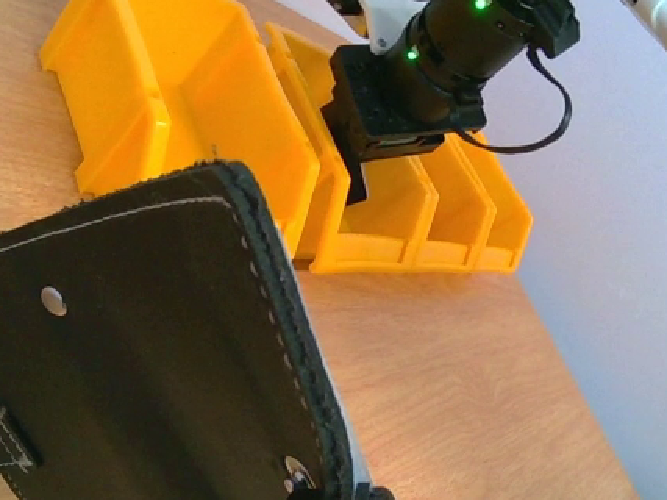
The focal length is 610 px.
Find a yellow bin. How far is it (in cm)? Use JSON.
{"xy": [144, 102], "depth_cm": 28.9}
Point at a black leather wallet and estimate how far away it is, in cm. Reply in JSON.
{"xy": [119, 352], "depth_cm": 10.8}
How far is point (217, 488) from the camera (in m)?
0.115
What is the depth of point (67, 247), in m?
0.100
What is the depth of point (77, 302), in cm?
10.6
